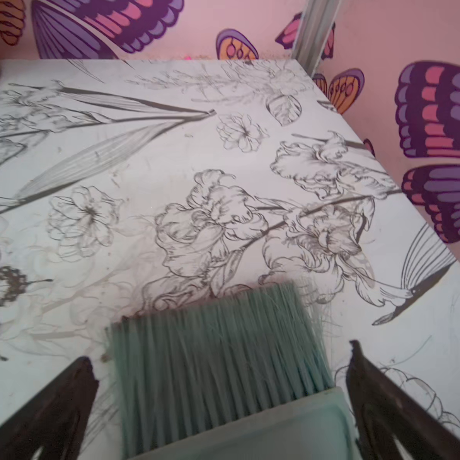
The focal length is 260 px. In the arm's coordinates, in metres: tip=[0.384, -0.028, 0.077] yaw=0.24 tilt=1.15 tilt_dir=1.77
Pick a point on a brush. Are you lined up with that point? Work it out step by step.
Brush: pixel (215, 348)
Spot straight below the gripper: (209, 397)
Error right in the picture ≈ 0.002 m
Error up in the picture ≈ 0.022 m
Picture right, in the arm's axes = (cos(yaw), sin(yaw)) = (cos(0.24), sin(0.24)) = (0.971, 0.238)
Picture up, in the arm's axes = (-sin(yaw), cos(yaw)) = (-0.238, 0.971)
Move = error right × picture right + error up × picture up = 0.002 × (0.971, 0.238) + 0.022 × (-0.238, 0.971) = (-0.003, 0.022) m
Goal = tip + move = (0.384, -0.028) + (-0.003, 0.022) = (0.381, -0.006) m
Length of the move = √((-0.003)² + 0.022²) = 0.022 m
Lined up (within 0.02 m)? 0.022 ≥ 0.02, so no
